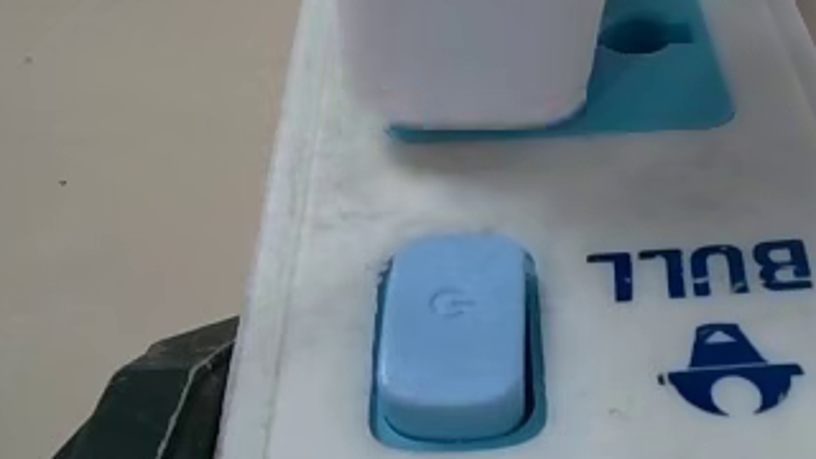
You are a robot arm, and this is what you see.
The estimated width of the blue switch located at x=450, y=360 is 0.011 m.
The camera sees the blue switch located at x=450, y=360 at a depth of 0.071 m.
